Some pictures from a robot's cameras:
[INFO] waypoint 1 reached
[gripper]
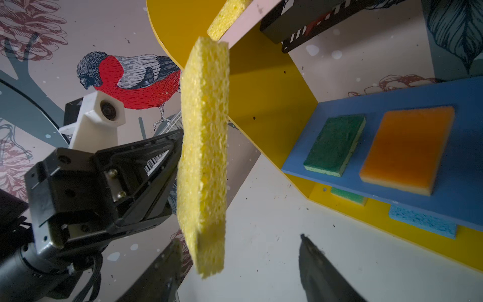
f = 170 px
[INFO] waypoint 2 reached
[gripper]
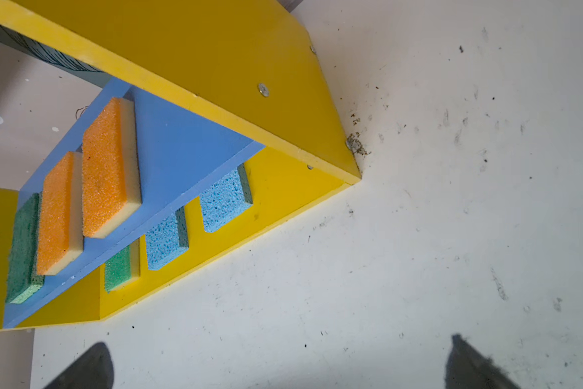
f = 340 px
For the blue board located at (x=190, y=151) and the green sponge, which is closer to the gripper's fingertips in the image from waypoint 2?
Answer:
the blue board
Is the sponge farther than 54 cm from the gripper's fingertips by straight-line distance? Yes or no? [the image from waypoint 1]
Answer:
no
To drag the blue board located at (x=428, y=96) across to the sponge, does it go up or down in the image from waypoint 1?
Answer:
down
